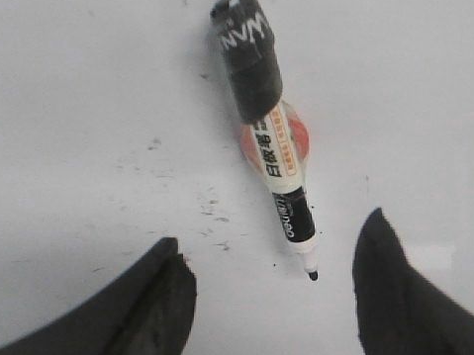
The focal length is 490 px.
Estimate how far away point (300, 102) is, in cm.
21.3
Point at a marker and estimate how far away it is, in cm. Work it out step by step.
Pixel: (273, 147)
Endpoints: (243, 145), (302, 125)
Span in the image = √((302 - 243)² + (145 - 125)²) = 62 px
Physical span ≈ 2.7 cm
Distance = focal length × physical span / span in the image = 490 × 2.7 / 62 = 21.3 cm
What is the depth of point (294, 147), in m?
0.201
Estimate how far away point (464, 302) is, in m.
0.269
